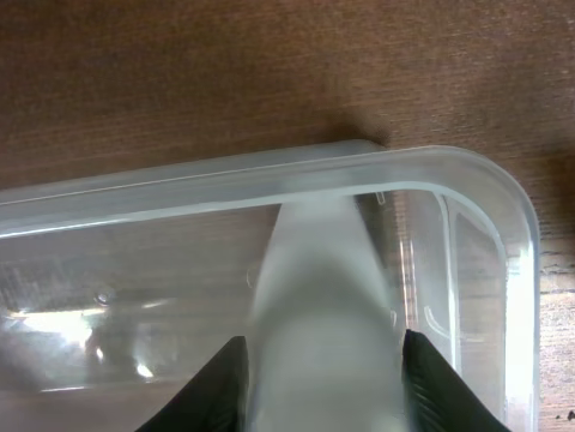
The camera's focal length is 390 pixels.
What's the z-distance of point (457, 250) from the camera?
Roughly 17.5 centimetres.
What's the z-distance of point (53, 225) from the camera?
Roughly 8.1 centimetres.
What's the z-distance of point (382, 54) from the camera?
Roughly 15.3 centimetres.
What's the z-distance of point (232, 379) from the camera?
Roughly 8.0 centimetres.
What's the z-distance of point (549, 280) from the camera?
Roughly 17.4 centimetres.
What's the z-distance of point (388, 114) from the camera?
Roughly 16.0 centimetres.
